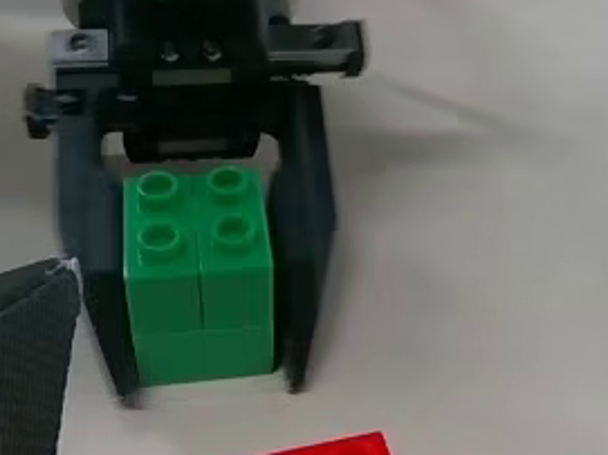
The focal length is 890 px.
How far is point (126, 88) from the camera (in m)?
0.21
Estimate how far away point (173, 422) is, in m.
0.20
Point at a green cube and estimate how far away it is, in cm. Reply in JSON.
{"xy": [209, 249], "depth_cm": 18.2}
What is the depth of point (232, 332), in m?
0.19
